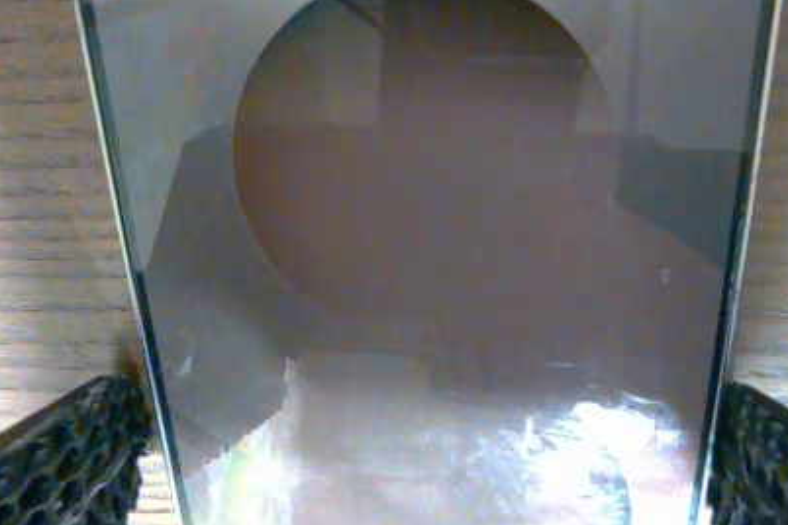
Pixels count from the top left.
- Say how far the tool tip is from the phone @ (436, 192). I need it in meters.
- 0.038 m
